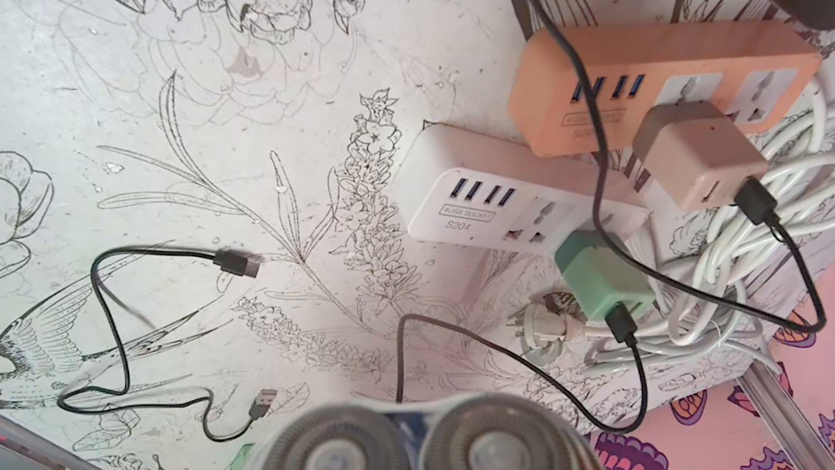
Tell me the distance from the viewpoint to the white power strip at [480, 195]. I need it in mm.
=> 277 millimetres
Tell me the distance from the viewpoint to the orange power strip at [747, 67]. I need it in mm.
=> 268 millimetres
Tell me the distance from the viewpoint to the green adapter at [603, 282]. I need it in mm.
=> 303 millimetres
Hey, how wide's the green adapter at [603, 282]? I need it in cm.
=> 3.6 centimetres
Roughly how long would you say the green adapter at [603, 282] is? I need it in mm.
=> 61 millimetres
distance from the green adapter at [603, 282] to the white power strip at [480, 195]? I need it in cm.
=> 8.9 centimetres
